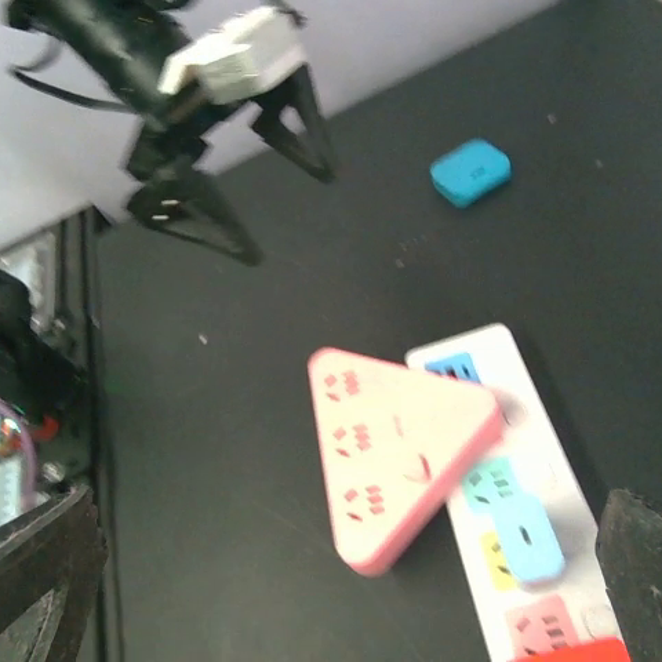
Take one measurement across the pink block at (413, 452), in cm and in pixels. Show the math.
Real span ≈ 11.1 cm
Opposite edges: (323, 466), (498, 440)
Apparent span = √((498 − 323)² + (466 − 440)²) = 177 px
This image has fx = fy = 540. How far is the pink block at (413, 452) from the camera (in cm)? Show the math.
Distance from the camera = focal length × real span / apparent span = 540 × 11.1 / 177 = 33.9 cm
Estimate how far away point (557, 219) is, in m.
0.468
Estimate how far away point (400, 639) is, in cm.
32.6
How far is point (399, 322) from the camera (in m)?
0.460
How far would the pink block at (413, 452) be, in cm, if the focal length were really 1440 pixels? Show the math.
Distance from the camera = focal length × real span / apparent span = 1440 × 11.1 / 177 = 90.3 cm
